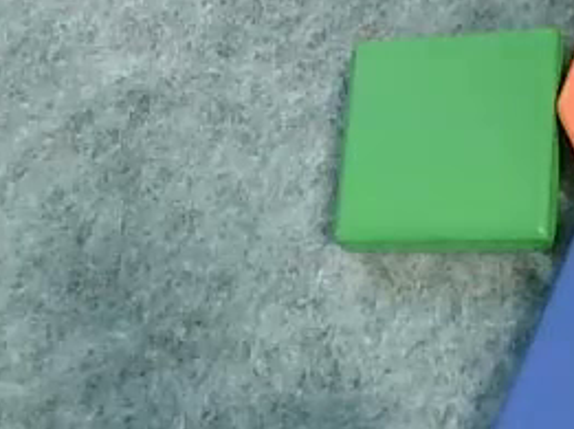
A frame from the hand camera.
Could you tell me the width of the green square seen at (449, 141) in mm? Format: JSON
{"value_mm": 38}

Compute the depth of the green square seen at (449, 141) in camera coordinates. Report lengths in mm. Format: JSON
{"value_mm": 159}

